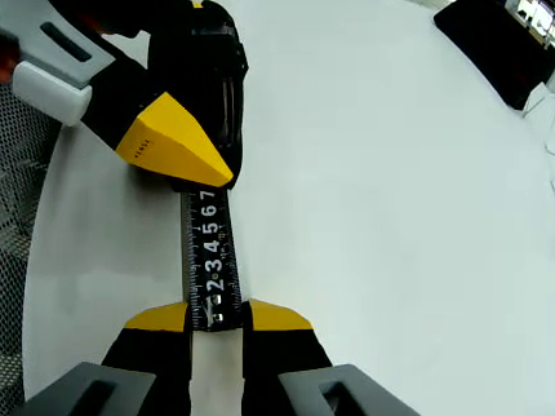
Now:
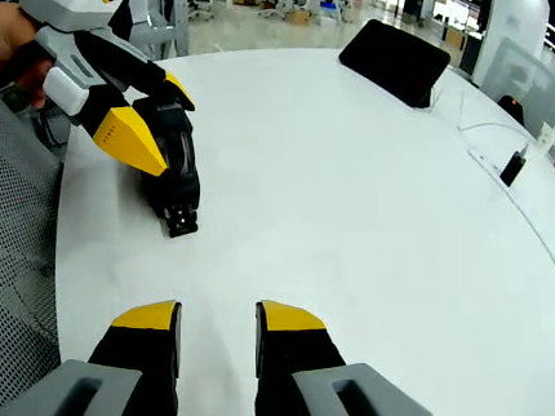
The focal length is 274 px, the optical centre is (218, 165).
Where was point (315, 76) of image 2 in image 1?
[406, 35]
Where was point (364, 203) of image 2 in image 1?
[450, 226]
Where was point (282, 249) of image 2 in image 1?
[336, 278]
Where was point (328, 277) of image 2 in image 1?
[382, 330]
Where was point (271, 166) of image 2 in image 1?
[348, 140]
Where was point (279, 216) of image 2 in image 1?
[345, 223]
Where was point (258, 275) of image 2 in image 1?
hidden
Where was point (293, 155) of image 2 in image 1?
[379, 131]
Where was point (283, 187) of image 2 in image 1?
[359, 178]
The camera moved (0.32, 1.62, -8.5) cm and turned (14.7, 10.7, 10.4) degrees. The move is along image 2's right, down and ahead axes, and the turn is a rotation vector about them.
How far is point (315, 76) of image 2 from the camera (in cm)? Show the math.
Match in image 1: (406, 35)
Lens distortion: too large to triangulate
Estimated depth ≈ 46.5 cm
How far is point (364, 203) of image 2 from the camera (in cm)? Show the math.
Match in image 1: (450, 226)
Lens distortion: too large to triangulate
Estimated depth ≈ 24.4 cm
